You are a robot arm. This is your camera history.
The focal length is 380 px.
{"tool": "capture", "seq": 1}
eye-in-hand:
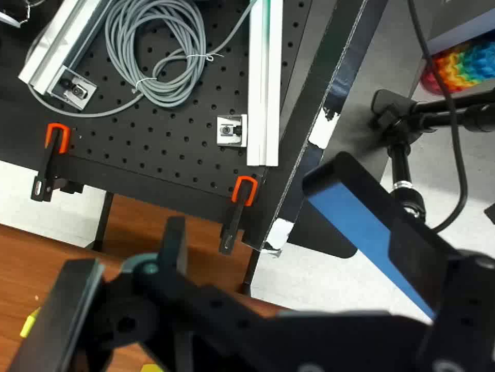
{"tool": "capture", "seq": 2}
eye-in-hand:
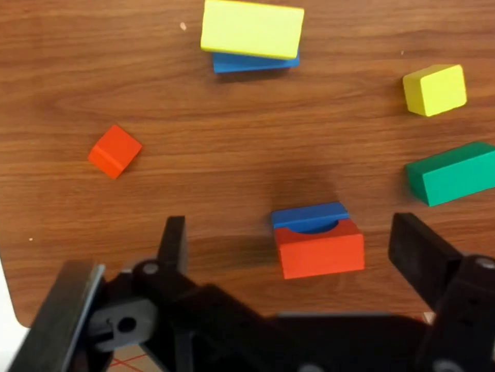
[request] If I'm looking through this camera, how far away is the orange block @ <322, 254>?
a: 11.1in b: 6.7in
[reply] a
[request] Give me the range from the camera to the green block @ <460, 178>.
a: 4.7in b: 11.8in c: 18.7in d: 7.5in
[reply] b
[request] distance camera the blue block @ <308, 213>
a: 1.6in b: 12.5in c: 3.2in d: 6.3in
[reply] b
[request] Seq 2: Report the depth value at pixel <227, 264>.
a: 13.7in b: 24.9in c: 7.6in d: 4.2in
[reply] a
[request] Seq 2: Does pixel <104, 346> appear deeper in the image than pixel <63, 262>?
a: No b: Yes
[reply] a
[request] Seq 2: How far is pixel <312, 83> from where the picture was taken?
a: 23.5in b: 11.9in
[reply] b
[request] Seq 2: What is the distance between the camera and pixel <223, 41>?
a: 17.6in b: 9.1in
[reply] b
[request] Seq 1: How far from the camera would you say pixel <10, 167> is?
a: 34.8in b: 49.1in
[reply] b
